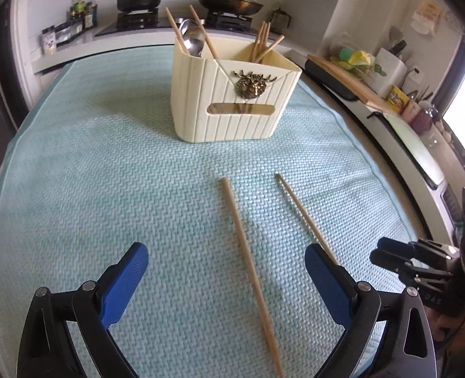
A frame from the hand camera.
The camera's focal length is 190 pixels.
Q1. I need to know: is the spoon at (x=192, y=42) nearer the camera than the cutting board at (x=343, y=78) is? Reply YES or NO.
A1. YES.

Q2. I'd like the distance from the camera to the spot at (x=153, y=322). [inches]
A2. 5.3 in.

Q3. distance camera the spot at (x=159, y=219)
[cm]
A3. 19.6 cm.

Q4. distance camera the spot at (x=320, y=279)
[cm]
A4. 8.9 cm.

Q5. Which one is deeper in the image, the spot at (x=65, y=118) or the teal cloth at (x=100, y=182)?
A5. The spot at (x=65, y=118).

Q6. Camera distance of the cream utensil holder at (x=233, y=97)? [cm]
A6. 22.2 cm.

